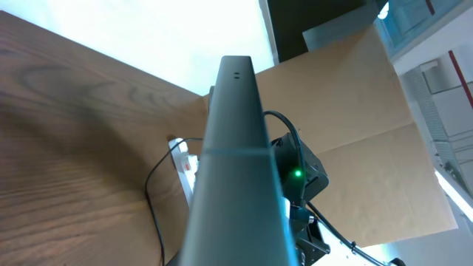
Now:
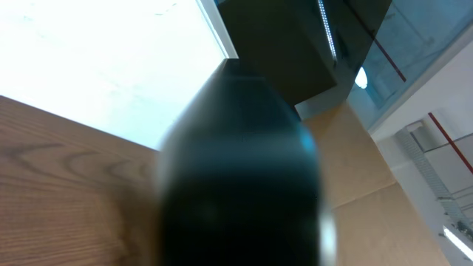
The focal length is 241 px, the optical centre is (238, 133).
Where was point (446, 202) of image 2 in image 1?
[441, 144]
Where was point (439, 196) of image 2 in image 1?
[435, 139]
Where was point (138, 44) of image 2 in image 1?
out of view
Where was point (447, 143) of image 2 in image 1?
[459, 85]
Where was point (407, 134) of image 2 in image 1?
[419, 74]
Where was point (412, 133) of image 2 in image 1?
[423, 73]
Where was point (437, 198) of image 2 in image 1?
[432, 140]
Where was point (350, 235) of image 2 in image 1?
[354, 173]
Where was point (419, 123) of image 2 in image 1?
[434, 62]
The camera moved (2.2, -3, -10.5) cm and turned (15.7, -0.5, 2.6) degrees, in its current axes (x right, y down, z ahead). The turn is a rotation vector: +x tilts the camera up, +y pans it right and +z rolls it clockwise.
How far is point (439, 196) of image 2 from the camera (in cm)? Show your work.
Same point in image 1: (435, 139)
Lens distortion: small
Without the rotation = (435, 139) rotated by (-15.7, 0.5, -2.6) degrees = (448, 198)
Disparity in x = 448 - 439 = 9 px, too small to triangulate
Depth ≈ 299.1 cm
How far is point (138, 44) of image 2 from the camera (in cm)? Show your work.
Same point in image 1: out of view, so can't triangulate
Depth ≈ 41.2 cm
